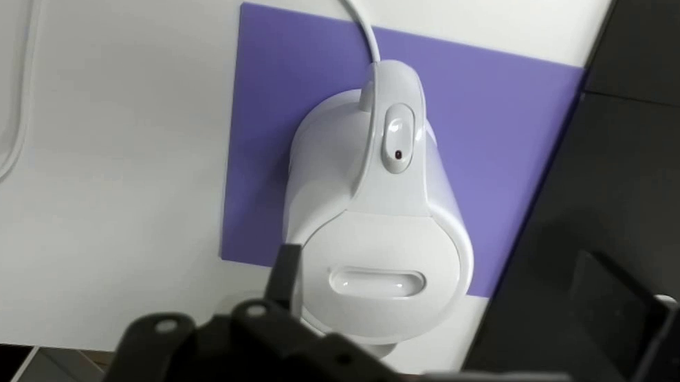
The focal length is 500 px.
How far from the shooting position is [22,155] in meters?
0.478

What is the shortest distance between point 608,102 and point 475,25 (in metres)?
0.140

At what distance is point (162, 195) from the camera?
0.502 metres

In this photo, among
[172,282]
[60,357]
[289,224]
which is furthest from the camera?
[60,357]

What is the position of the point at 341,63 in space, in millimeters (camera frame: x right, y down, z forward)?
(1, -109, 435)

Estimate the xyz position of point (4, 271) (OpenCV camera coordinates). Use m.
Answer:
(-0.359, 0.086, 0.542)

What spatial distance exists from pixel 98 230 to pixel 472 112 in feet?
1.275

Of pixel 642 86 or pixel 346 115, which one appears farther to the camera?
pixel 642 86

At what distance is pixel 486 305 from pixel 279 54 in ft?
1.163

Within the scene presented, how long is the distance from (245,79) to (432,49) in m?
0.163

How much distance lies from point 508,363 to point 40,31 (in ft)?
1.942

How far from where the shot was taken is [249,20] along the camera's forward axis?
0.421 metres

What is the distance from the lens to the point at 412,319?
33.5cm

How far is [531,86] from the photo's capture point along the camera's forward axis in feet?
1.455

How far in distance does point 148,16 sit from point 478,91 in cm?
28.5

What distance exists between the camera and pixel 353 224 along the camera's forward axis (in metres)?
0.302

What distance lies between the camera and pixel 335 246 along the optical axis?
30.9 centimetres

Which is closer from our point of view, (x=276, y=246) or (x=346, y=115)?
(x=346, y=115)

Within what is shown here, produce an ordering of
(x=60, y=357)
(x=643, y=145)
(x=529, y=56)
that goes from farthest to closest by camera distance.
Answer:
1. (x=60, y=357)
2. (x=643, y=145)
3. (x=529, y=56)

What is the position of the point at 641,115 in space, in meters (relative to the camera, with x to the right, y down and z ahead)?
(0.268, -0.068, 0.449)

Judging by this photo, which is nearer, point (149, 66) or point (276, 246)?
point (149, 66)

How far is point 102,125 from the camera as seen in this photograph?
0.465 meters

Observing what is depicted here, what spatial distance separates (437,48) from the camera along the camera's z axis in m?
0.428
